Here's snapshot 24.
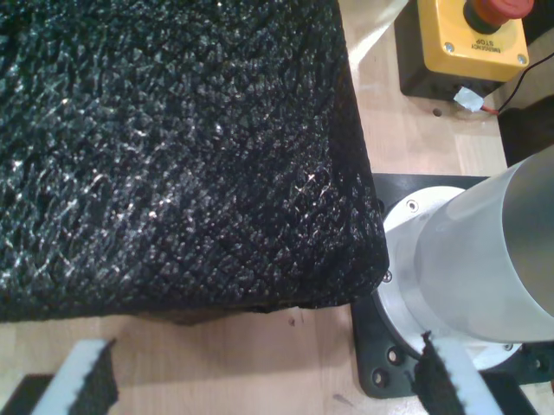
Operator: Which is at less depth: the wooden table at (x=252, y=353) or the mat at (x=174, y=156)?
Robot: mat
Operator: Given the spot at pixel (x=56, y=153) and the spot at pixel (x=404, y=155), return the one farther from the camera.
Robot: spot at pixel (x=404, y=155)
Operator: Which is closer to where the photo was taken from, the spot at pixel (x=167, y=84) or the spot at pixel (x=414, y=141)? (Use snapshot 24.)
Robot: spot at pixel (x=167, y=84)
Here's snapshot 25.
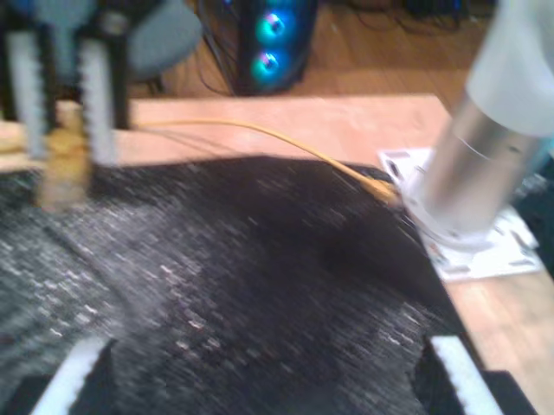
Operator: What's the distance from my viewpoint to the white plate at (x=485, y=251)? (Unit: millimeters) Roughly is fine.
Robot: 563
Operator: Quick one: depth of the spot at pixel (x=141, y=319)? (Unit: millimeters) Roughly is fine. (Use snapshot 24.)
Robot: 299
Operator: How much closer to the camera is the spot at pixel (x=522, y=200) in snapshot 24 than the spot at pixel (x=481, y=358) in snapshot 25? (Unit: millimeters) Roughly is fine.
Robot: 240
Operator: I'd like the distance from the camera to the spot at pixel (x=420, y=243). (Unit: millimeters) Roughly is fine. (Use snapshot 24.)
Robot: 333
